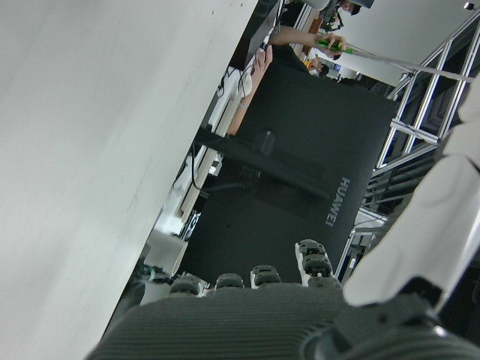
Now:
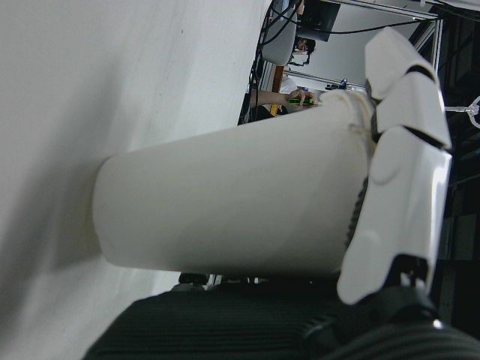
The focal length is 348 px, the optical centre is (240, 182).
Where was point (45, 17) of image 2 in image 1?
out of view
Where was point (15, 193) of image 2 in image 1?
out of view
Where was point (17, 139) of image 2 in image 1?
out of view
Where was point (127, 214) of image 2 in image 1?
out of view
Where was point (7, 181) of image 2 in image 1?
out of view
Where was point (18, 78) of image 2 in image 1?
out of view
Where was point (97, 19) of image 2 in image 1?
out of view
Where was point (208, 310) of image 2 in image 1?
on the gripper
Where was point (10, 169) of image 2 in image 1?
out of view
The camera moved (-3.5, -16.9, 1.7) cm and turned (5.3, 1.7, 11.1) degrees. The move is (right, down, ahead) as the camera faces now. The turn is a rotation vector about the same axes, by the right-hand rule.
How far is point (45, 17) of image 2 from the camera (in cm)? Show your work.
Match in image 1: out of view, so can't triangulate
Depth by eye ~ 10.7 cm
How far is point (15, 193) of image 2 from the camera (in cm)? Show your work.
Match in image 1: out of view, so can't triangulate
Depth by eye ~ 11.1 cm
